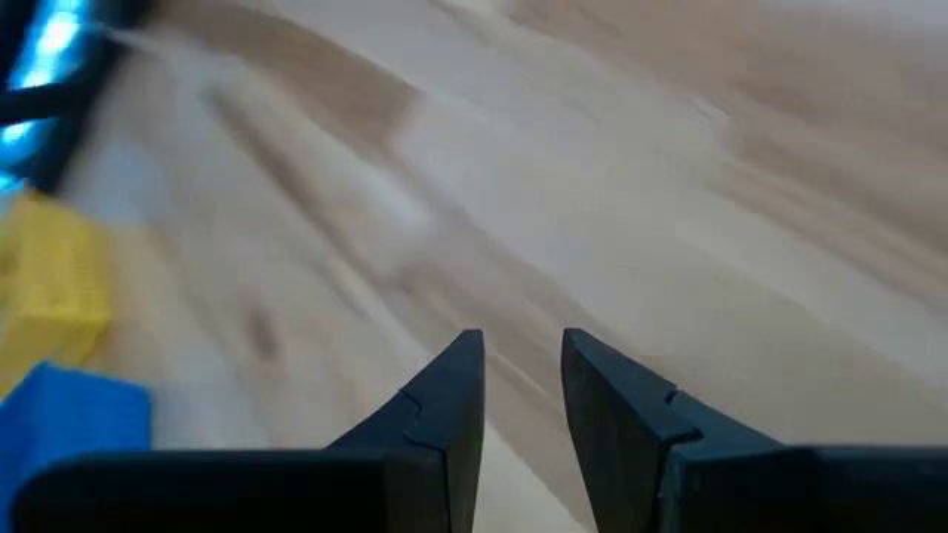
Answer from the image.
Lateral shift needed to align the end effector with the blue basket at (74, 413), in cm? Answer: left 24.0
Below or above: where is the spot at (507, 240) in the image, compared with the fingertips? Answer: above
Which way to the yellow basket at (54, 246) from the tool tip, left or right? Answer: left
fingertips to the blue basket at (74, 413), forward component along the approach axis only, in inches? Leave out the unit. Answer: 5.0
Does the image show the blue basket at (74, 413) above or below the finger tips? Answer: below
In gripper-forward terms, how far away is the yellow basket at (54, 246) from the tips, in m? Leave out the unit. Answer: 0.267
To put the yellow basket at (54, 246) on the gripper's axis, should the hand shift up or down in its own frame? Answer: down
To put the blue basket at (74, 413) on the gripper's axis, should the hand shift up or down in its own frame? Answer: down
